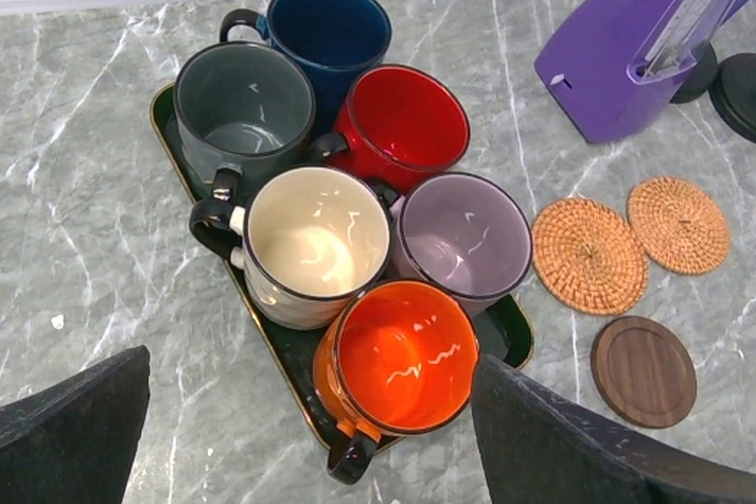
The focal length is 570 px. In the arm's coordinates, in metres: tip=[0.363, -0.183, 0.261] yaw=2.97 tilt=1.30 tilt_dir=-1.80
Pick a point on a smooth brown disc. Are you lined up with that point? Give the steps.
Smooth brown disc: at (642, 367)
Where the gripper would land, going straight down: (249, 471)
Error right in the image ≈ 0.301 m
Error up in the image ≈ 0.087 m
Image right, in the arm's axes = (cos(yaw), sin(yaw)) = (cos(2.97), sin(2.97)) = (-0.985, 0.171)
Image up, in the arm's axes = (-sin(yaw), cos(yaw)) = (-0.171, -0.985)
Move = error right × image right + error up × image up = 0.301 × (-0.985, 0.171) + 0.087 × (-0.171, -0.985) = (-0.311, -0.034) m
New position = tip + move = (0.363, -0.183) + (-0.311, -0.034) = (0.052, -0.217) m
Distance to move = √((-0.311)² + (-0.034)²) = 0.313 m
Lined up (within 0.02 m)? 0.313 ≥ 0.02, so no
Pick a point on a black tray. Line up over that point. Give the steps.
Black tray: at (504, 329)
Where the gripper would land, going straight down: (249, 471)
Error right in the image ≈ 0.185 m
Error up in the image ≈ 0.108 m
Image right, in the arm's axes = (cos(yaw), sin(yaw)) = (cos(2.97), sin(2.97)) = (-0.985, 0.171)
Image up, in the arm's axes = (-sin(yaw), cos(yaw)) = (-0.171, -0.985)
Move = error right × image right + error up × image up = 0.185 × (-0.985, 0.171) + 0.108 × (-0.171, -0.985) = (-0.201, -0.075) m
New position = tip + move = (0.363, -0.183) + (-0.201, -0.075) = (0.162, -0.258) m
Distance to move = √((-0.201)² + (-0.075)²) = 0.215 m
Lined up before the move (within 0.02 m)? 0.215 ≥ 0.02, so no
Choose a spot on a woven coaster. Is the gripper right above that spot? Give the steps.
Woven coaster: at (587, 259)
Where the gripper would land, going straight down: (249, 471)
Error right in the image ≈ 0.268 m
Error up in the image ≈ 0.177 m
Image right, in the arm's axes = (cos(yaw), sin(yaw)) = (cos(2.97), sin(2.97)) = (-0.985, 0.171)
Image up, in the arm's axes = (-sin(yaw), cos(yaw)) = (-0.171, -0.985)
Move = error right × image right + error up × image up = 0.268 × (-0.985, 0.171) + 0.177 × (-0.171, -0.985) = (-0.294, -0.129) m
New position = tip + move = (0.363, -0.183) + (-0.294, -0.129) = (0.069, -0.312) m
Distance to move = √((-0.294)² + (-0.129)²) = 0.321 m
Lined up (within 0.02 m)? 0.321 ≥ 0.02, so no
